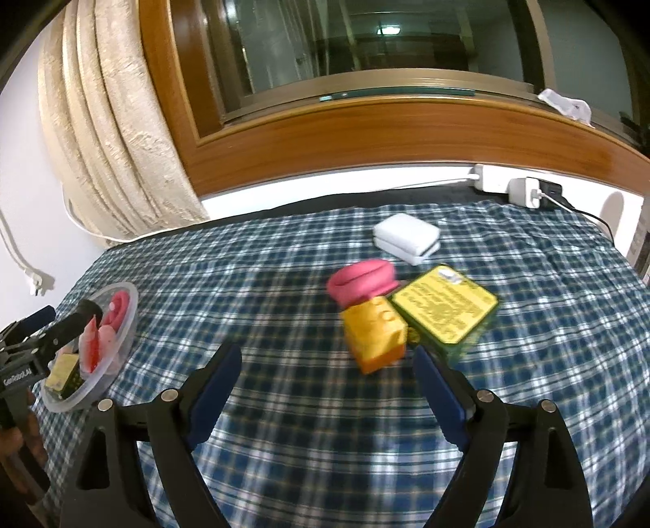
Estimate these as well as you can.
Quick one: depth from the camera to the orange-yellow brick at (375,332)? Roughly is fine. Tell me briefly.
Somewhere near 15 cm.

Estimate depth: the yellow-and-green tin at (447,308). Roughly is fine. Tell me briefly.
15 cm.

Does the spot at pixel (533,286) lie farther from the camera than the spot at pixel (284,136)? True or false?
false

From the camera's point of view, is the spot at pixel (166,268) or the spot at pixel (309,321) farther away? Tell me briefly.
I'd go with the spot at pixel (166,268).

